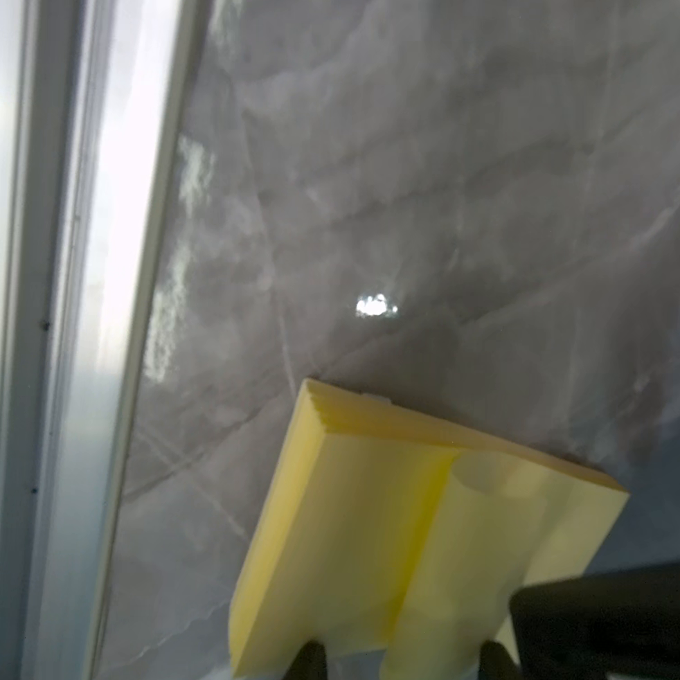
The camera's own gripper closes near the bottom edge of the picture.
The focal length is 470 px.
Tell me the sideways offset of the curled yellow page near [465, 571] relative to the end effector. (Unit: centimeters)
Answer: right: 1.2 centimeters
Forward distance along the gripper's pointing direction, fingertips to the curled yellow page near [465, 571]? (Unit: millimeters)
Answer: 6 millimeters
